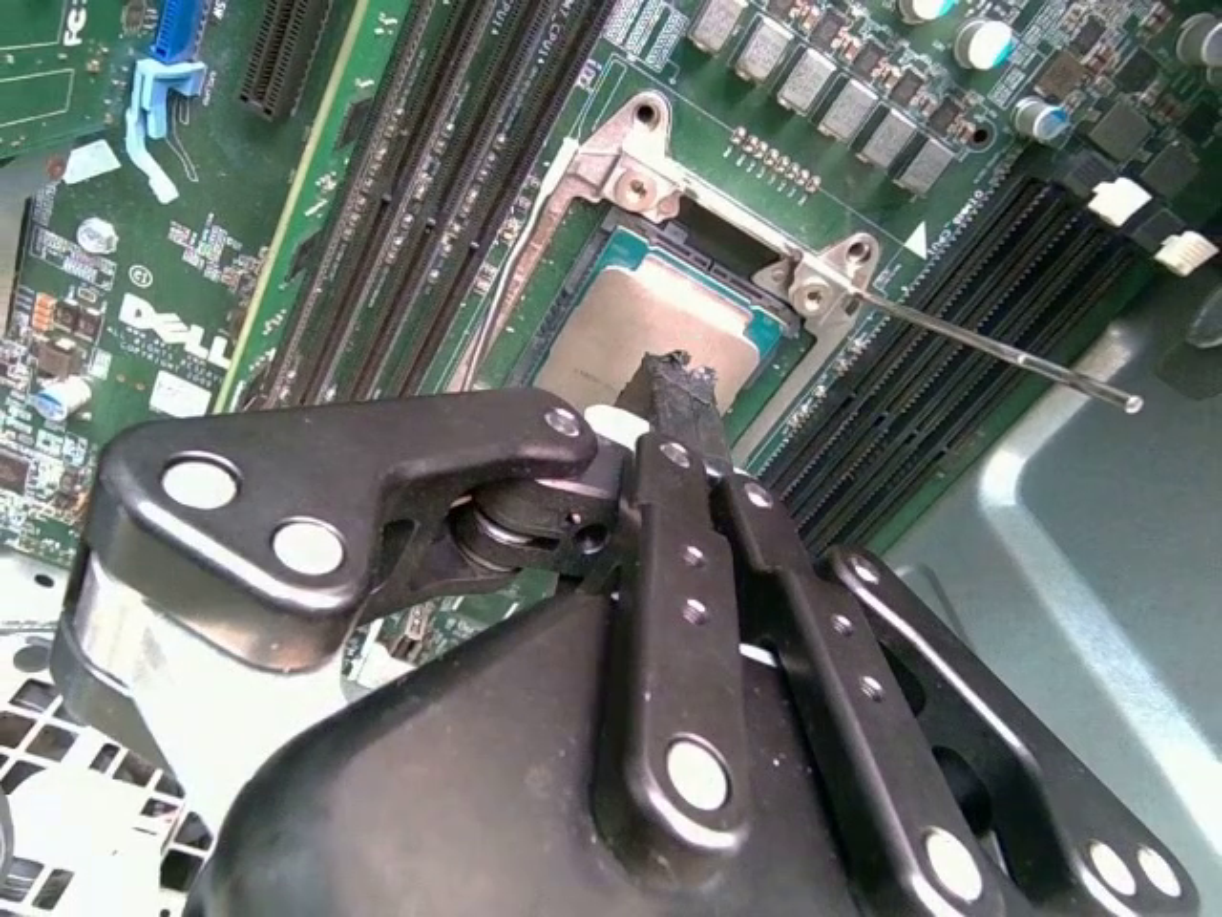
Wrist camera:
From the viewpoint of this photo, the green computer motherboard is 164mm away.
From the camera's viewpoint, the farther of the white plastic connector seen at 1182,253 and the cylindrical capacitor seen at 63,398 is the cylindrical capacitor.
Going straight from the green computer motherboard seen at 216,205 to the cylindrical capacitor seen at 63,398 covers 64mm.
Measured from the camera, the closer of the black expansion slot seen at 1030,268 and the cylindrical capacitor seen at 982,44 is the cylindrical capacitor.
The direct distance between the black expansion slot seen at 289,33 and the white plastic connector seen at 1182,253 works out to 178mm.
